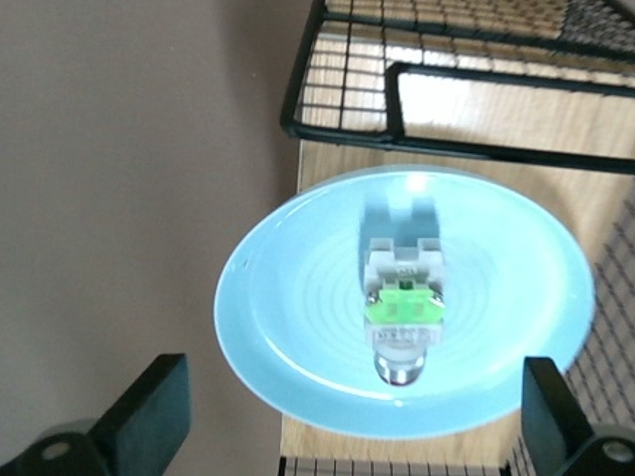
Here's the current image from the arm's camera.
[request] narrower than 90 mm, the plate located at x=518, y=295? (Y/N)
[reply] N
